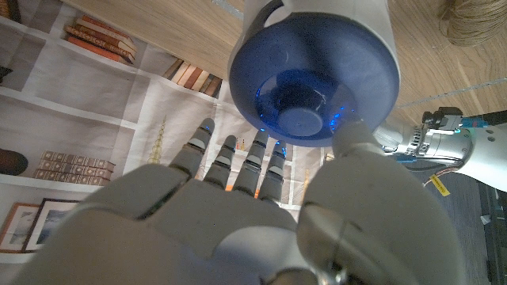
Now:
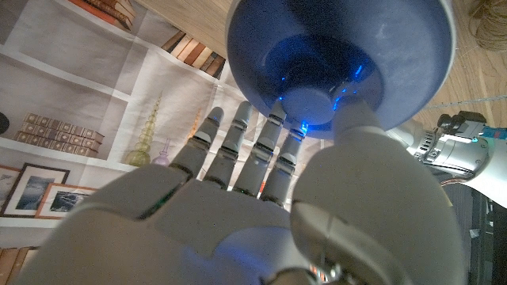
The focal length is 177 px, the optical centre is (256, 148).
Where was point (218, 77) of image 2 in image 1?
[216, 96]
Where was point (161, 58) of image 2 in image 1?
[162, 85]
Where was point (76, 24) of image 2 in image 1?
[84, 65]
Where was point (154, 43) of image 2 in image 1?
[156, 73]
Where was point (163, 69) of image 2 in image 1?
[165, 95]
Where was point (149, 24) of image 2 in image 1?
[150, 56]
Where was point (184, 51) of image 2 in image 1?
[183, 77]
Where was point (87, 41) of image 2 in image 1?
[95, 79]
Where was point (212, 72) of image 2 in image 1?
[211, 92]
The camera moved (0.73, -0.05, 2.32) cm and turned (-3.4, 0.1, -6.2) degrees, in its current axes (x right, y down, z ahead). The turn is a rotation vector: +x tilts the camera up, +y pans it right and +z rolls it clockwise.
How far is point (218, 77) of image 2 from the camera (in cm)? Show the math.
Same point in image 1: (216, 96)
Lens distortion: small
Without the rotation = (216, 96) rotated by (3.4, -0.1, 6.2) degrees = (221, 80)
Shift in x = 221 - 218 = 3 px, too small to triangulate
Depth ≈ 60.1 cm
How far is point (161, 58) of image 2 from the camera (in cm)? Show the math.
Same point in image 1: (162, 85)
Lens distortion: small, but non-square pixels can throw off triangulation
Depth ≈ 50.9 cm
